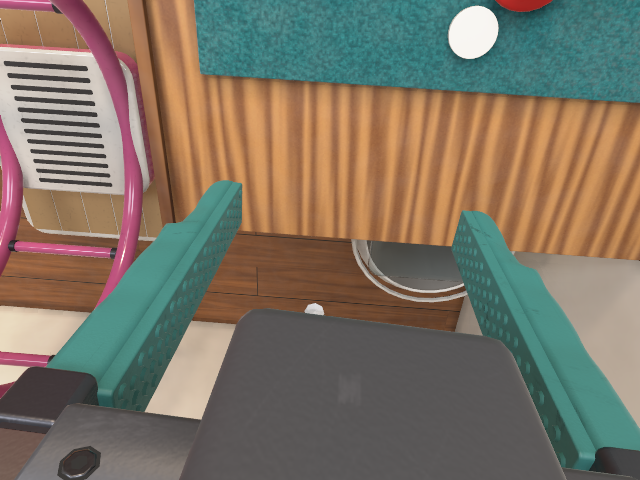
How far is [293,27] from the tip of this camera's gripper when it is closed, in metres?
0.480

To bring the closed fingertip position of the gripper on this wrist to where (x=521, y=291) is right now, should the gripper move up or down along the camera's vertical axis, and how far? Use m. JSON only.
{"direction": "down", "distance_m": 0.023}

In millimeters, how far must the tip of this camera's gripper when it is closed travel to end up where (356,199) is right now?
537

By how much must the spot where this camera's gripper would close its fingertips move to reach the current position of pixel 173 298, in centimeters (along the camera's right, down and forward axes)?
(-4.5, 2.3, -6.5)

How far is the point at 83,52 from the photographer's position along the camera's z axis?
1.070 m

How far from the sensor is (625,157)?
640 millimetres

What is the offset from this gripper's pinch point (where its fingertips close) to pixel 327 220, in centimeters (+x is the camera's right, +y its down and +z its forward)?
(0.1, -2.3, 55.5)

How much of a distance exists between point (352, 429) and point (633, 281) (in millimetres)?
909

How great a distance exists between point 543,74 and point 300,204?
15.05 inches

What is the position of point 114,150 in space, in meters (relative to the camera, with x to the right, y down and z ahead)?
(-0.549, -0.239, 1.189)

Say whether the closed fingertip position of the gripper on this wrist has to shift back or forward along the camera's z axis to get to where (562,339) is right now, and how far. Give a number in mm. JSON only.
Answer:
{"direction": "back", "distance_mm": 66}

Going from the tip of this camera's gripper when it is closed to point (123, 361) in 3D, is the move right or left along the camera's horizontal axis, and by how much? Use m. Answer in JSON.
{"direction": "left", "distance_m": 0.048}

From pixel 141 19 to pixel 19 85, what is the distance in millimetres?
756

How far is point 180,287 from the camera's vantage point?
0.353 feet

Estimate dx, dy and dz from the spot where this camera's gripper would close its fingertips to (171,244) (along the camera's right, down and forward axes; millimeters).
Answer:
(-51, 10, -47)

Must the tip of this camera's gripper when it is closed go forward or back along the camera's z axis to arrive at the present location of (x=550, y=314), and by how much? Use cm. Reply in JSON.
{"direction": "back", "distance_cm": 5.8}

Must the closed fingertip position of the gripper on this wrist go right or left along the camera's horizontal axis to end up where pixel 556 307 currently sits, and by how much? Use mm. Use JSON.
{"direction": "right", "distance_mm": 49}

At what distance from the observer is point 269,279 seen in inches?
67.67

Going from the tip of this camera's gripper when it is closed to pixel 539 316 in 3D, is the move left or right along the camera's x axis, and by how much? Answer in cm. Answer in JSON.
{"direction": "right", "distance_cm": 4.2}

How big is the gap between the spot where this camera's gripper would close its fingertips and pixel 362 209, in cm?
54.5
